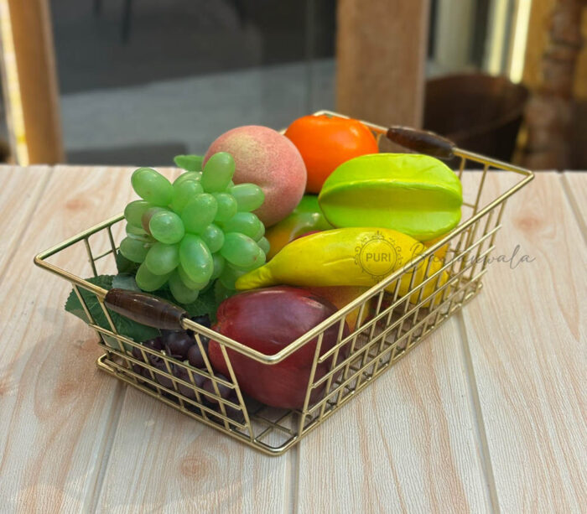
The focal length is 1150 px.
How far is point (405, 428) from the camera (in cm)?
82.3
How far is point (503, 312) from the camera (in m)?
0.96
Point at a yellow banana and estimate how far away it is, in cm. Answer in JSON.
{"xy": [346, 261], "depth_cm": 81.0}
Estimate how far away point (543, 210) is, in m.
1.13
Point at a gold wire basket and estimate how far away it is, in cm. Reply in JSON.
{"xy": [360, 345], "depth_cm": 89.5}
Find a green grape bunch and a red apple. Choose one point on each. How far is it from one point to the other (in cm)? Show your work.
Green grape bunch: pixel (194, 227), depth: about 79.6 cm
Red apple: pixel (272, 336), depth: about 79.1 cm
Difference in the image plane: about 9.3 cm
Depth difference = 79.6 - 79.1 = 0.5 cm
Total distance = sqrt(difference in the image plane^2 + depth difference^2) = sqrt(9.3^2 + 0.5^2) = 9.3 cm
